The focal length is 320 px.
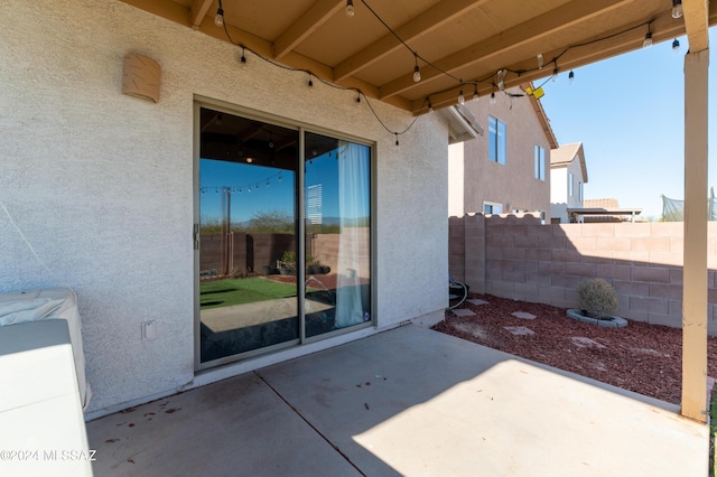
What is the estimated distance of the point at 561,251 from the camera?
618 cm

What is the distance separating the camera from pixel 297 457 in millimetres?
2061

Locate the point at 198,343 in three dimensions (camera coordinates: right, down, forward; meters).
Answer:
(-1.48, 0.97, 2.95)

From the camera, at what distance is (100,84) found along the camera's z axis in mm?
2424

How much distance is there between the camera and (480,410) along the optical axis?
103 inches

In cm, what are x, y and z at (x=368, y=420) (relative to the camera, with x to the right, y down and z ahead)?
(7, 141, 247)

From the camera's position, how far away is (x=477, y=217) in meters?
7.45

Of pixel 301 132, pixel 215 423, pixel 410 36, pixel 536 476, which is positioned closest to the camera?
pixel 536 476

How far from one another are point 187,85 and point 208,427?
2806mm

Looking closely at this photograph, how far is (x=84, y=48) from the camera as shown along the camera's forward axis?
93.3 inches

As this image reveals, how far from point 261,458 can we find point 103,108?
9.12 ft

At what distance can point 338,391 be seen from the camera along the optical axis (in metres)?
2.89

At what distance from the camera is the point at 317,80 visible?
375cm

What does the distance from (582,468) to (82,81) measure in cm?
433

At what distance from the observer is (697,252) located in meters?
2.45

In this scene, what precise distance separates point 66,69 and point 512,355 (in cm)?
494

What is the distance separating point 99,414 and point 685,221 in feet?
15.7

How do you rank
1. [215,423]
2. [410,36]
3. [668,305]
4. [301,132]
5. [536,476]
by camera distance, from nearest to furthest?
[536,476] → [215,423] → [410,36] → [301,132] → [668,305]

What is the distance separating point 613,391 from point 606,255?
3.60 meters

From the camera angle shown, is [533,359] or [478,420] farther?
[533,359]

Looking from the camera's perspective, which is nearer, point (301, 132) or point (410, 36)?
point (410, 36)

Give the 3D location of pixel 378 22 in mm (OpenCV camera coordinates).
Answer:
(186, -2046, 3021)
